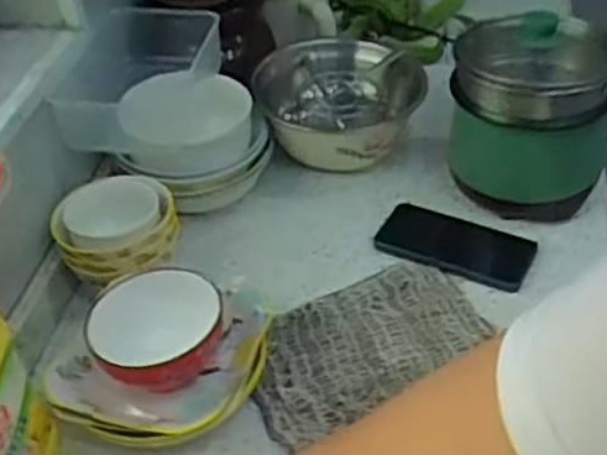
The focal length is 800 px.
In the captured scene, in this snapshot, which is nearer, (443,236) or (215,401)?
(215,401)

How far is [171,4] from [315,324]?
0.41 m

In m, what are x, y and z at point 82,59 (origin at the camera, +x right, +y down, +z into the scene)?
(-0.262, -0.199, 0.962)

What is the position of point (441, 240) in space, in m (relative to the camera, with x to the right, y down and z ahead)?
(0.153, 0.014, 0.879)

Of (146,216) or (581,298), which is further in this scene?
(146,216)

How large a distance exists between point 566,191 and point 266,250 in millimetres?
339

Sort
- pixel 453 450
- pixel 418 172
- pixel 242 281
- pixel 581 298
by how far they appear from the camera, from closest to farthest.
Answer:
pixel 581 298 < pixel 453 450 < pixel 242 281 < pixel 418 172

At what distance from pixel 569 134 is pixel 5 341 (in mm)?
562

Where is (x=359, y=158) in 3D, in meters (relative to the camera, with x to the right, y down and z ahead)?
(0.068, -0.083, 0.967)

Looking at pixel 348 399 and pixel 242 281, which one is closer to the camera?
pixel 348 399

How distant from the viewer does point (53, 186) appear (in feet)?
2.59

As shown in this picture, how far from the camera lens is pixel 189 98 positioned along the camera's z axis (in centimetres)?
90.1

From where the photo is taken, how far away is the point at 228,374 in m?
0.70

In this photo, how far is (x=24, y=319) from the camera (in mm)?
790

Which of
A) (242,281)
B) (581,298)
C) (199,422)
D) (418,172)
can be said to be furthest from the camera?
(418,172)

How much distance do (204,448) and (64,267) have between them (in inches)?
9.20

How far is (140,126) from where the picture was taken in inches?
35.18

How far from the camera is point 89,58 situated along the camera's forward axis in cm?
95.7

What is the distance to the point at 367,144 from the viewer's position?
0.96 m

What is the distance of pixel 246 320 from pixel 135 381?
0.13 m

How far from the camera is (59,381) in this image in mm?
690

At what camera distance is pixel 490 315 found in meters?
0.80

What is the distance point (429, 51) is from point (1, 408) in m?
0.88
